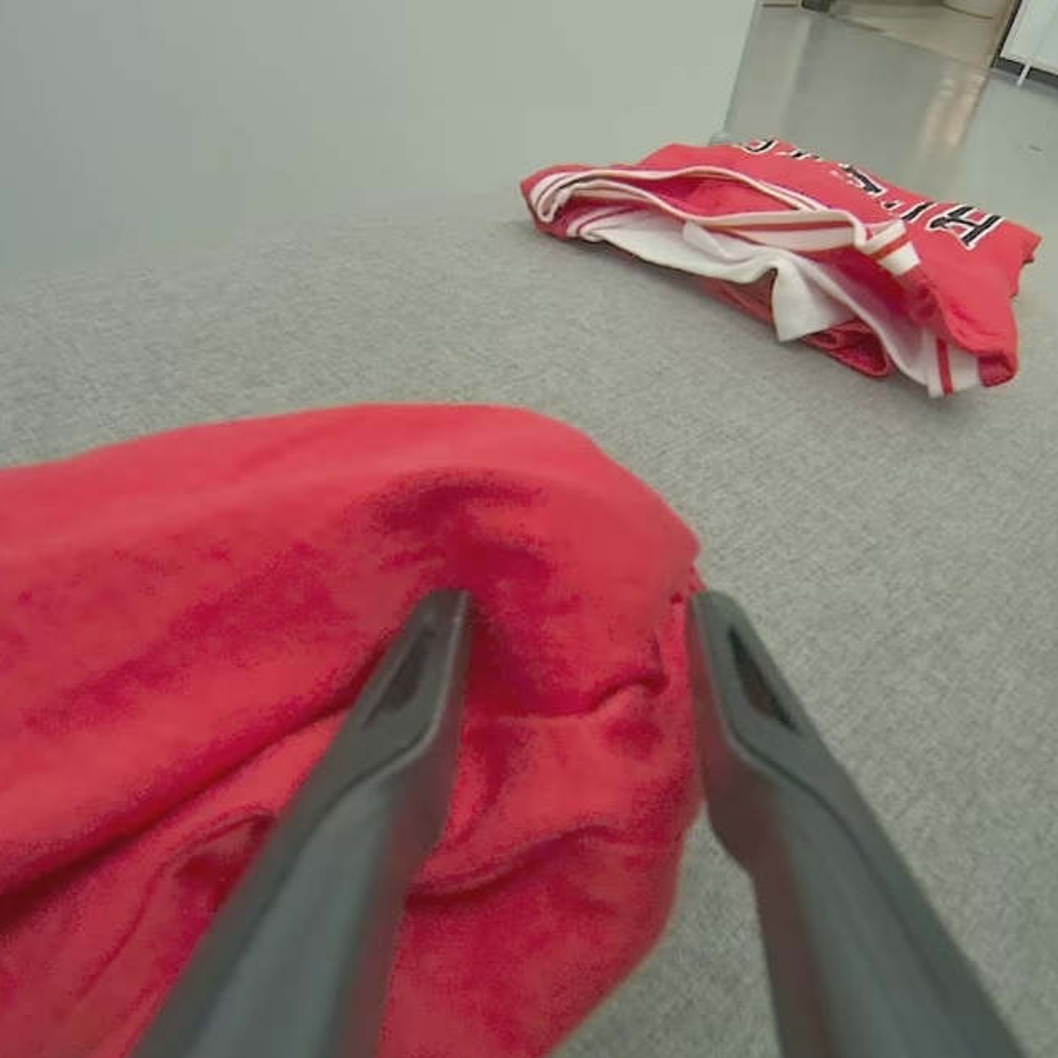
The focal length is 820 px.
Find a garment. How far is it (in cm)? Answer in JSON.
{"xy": [875, 269], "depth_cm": 28.9}
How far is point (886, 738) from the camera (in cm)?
18.1
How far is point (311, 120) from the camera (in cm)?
63.0
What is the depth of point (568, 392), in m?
0.258
